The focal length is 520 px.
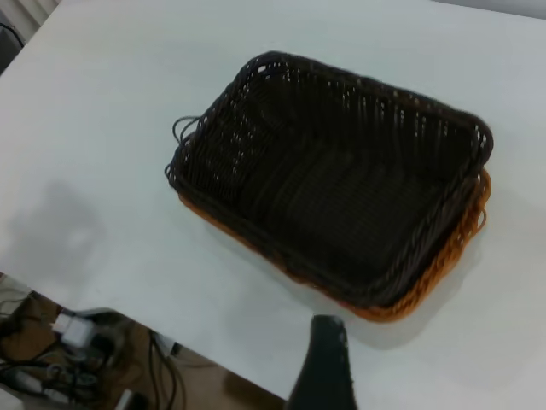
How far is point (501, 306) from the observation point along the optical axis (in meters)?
0.53

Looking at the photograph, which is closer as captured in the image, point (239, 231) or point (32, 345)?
point (239, 231)

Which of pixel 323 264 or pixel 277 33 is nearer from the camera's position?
pixel 323 264

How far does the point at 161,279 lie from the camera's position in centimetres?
64.9

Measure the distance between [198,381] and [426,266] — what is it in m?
1.05

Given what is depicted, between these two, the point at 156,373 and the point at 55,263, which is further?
the point at 156,373

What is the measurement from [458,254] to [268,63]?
0.30m

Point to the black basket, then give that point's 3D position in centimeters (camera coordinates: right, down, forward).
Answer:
(341,189), at (8.7, -2.5, 61.9)

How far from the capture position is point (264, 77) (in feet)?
2.05

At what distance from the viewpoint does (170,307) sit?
62.9cm

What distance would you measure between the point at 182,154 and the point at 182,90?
0.776ft

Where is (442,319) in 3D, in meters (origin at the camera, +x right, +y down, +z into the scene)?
(0.180, 0.113, 0.541)

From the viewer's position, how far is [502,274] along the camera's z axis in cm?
54.6

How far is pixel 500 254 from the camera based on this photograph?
1.824ft

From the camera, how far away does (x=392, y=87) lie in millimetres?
516

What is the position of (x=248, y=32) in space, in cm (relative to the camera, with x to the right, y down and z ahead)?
(-3.1, -27.3, 80.5)

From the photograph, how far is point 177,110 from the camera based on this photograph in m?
0.77

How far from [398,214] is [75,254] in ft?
1.39
